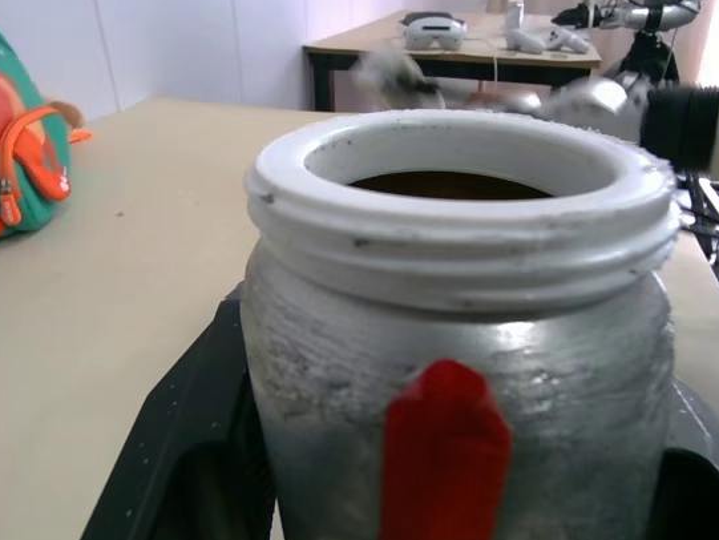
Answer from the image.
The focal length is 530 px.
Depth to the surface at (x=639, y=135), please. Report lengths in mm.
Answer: Roughly 298mm from the viewpoint.
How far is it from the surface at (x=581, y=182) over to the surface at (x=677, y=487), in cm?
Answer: Best guess: 3.9cm.
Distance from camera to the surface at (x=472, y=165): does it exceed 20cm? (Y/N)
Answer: N
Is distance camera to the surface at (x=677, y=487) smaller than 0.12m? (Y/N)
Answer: Y
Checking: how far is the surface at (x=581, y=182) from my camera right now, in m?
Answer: 0.065m, roughly.
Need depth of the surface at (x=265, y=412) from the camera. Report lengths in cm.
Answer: I'd estimate 6.2cm.
